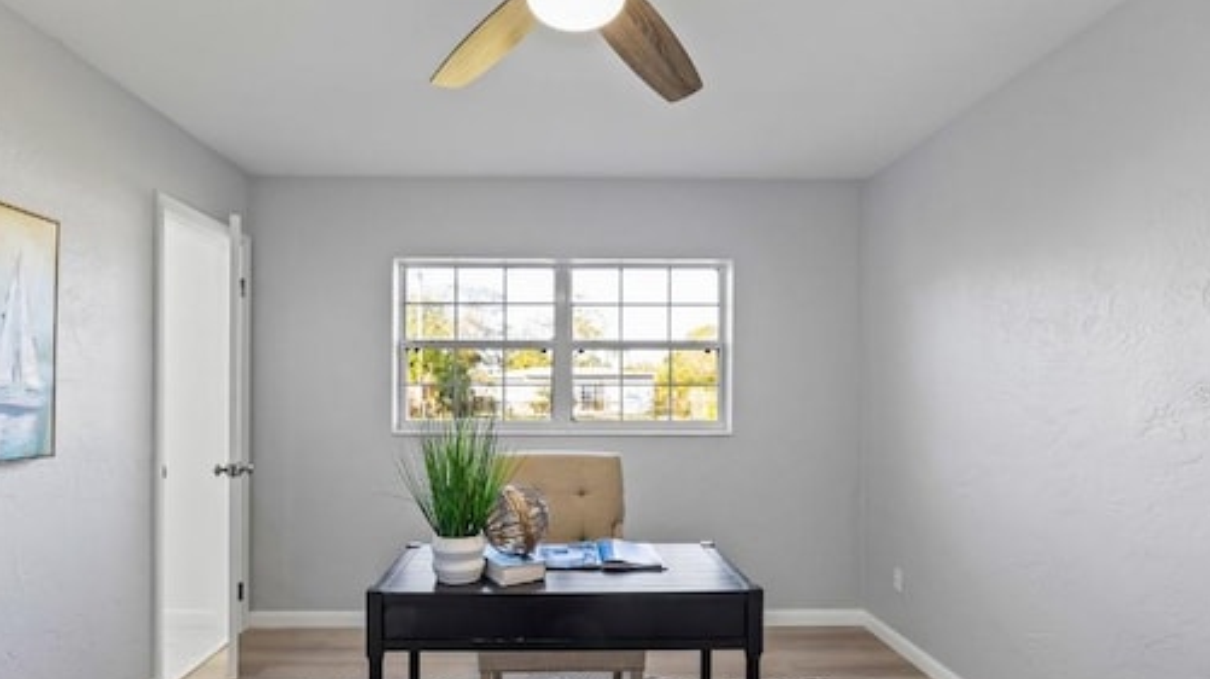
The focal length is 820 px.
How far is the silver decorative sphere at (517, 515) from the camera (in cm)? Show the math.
Edges: (516, 483), (516, 555)
Physical span ~ 20.6 cm
Apparent span = 555 - 483 = 72 px
Depth = focal length * physical span / apparent span = 820 * 20.6 / 72 = 234.6 cm
